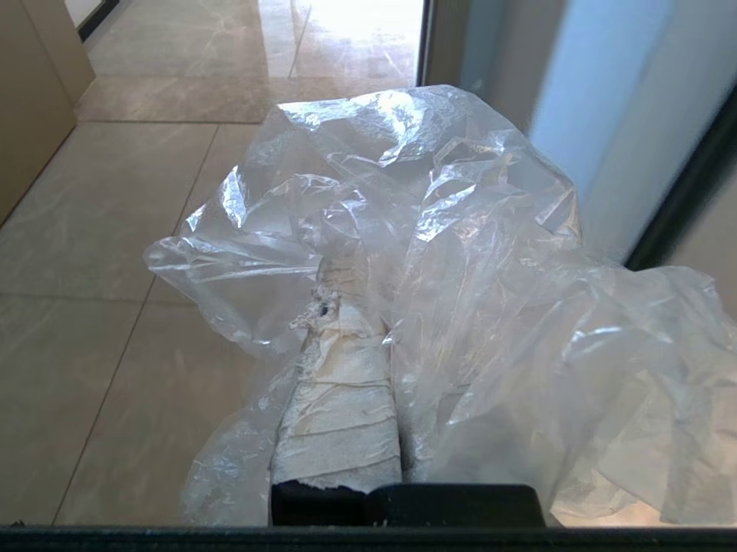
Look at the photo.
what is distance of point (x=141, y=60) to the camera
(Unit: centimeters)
159
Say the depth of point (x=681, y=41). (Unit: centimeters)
52
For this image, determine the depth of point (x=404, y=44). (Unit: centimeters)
165
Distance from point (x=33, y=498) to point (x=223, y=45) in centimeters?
147
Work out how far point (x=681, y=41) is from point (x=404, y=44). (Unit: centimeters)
127
